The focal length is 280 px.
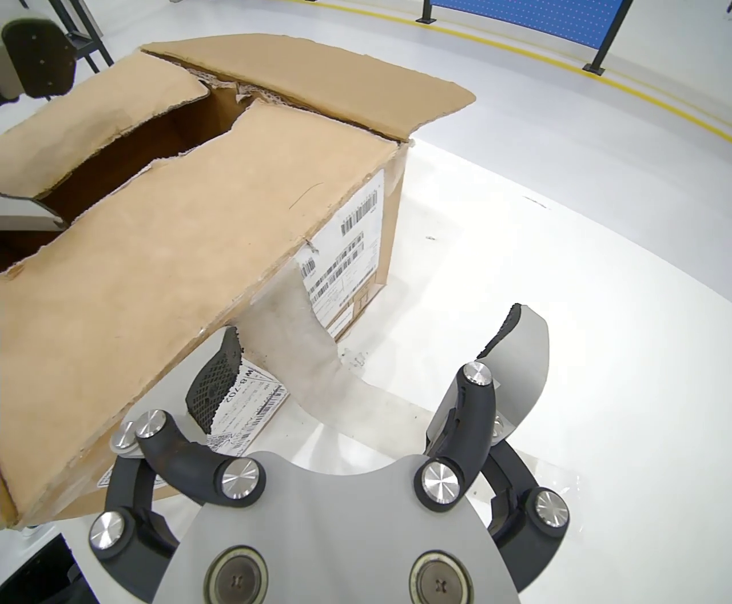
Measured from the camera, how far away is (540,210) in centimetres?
31.9

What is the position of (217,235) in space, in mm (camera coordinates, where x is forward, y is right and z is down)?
(134, -61, -30)

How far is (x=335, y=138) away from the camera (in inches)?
6.25

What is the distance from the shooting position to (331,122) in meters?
0.166

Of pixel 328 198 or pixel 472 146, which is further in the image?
pixel 472 146

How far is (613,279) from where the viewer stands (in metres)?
0.270

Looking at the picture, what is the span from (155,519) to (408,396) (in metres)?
0.203

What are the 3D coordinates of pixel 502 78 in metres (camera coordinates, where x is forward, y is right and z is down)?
(1.693, 1.080, -1.469)

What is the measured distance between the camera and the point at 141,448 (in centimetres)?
7.2

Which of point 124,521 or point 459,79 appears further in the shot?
point 459,79

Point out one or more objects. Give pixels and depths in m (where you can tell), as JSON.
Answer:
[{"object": "paper label", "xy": [251, 401]}, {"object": "white table", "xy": [572, 286], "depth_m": 0.271}]

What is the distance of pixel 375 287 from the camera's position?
274mm

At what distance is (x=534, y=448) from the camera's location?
0.213 meters

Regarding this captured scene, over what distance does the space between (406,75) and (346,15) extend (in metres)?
3.216

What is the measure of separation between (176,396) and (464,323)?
0.248m

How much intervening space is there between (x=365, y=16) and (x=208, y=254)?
10.945 feet

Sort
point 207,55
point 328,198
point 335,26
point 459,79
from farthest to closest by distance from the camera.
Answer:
point 335,26
point 459,79
point 207,55
point 328,198

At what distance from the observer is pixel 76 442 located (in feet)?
0.327
